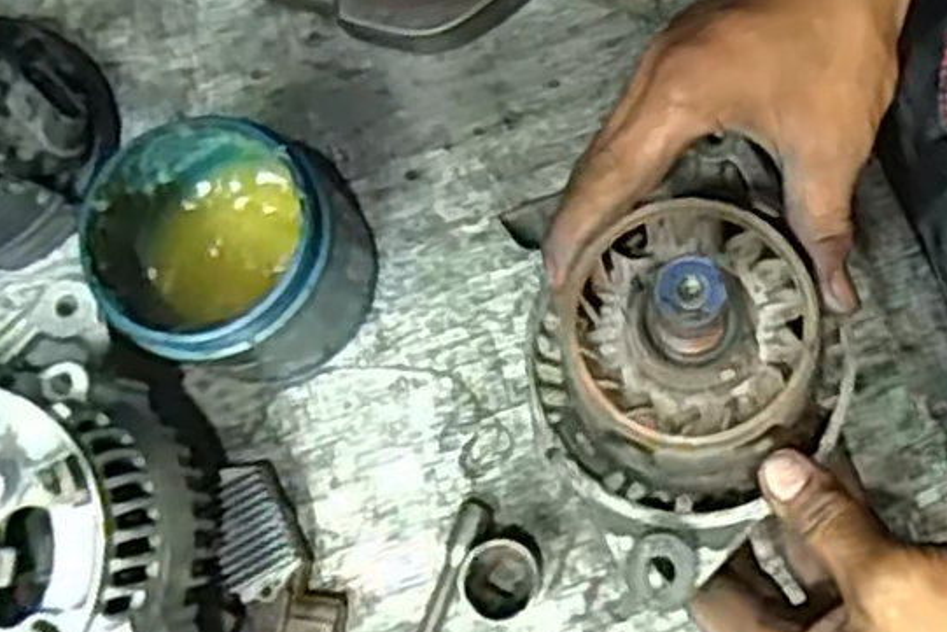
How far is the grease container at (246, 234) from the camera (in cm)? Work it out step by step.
Edges: (80, 249), (378, 251)
Actual size ≈ 12.1 cm
Apparent size = √((378 - 80)² + (251 - 249)²) = 298 px
Focal length ≈ 1170 px
Distance from the camera = focal length × actual size / apparent size = 1170 × 12.1 / 298 = 47.5 cm
